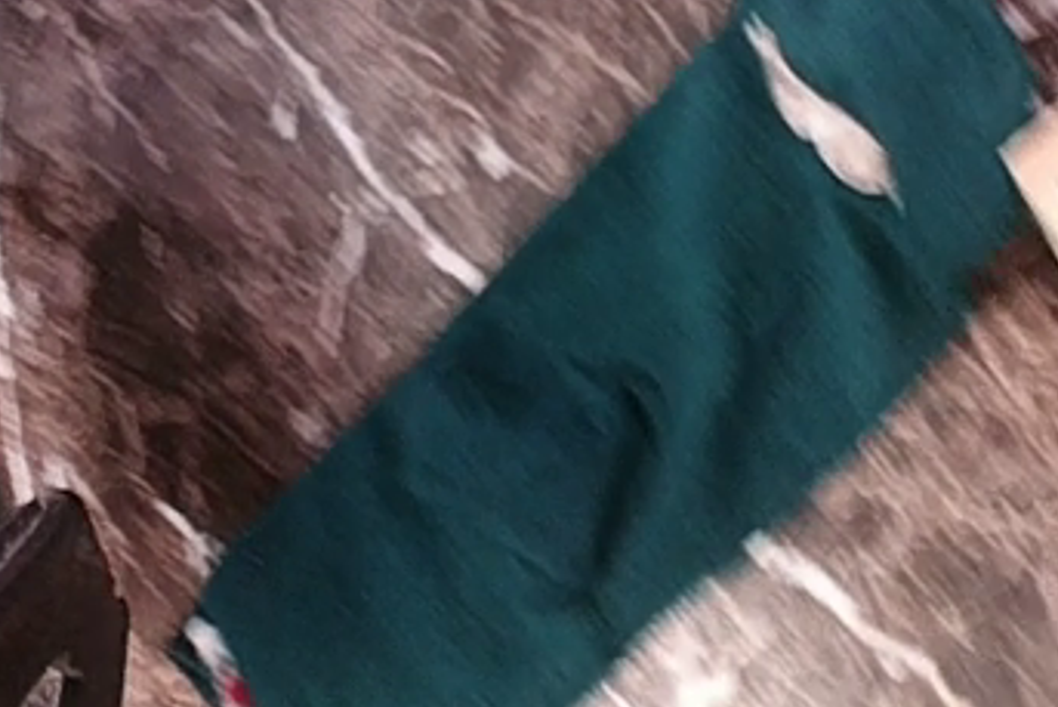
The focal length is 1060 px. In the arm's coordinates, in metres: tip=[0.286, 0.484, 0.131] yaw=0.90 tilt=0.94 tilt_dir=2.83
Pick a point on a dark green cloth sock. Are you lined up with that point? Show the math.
Dark green cloth sock: at (704, 325)
Spot straight below the gripper: (889, 515)
Gap right in the picture ≈ -0.033 m
Gap up in the picture ≈ 0.037 m
Picture right, in the arm's axes = (cos(yaw), sin(yaw)) = (cos(0.90), sin(0.90)) = (0.622, 0.783)
Picture up, in the arm's axes = (-sin(yaw), cos(yaw)) = (-0.783, 0.622)
Move = gap right * picture right + gap up * picture up = -0.033 * (0.622, 0.783) + 0.037 * (-0.783, 0.622) = (-0.049, -0.003) m
Goal = tip + move = (0.286, 0.484) + (-0.049, -0.003) = (0.237, 0.481) m
Length of the move = sqrt((-0.049)^2 + (-0.003)^2) = 0.049 m
Lined up (within 0.02 m)? 0.049 >= 0.02, so no
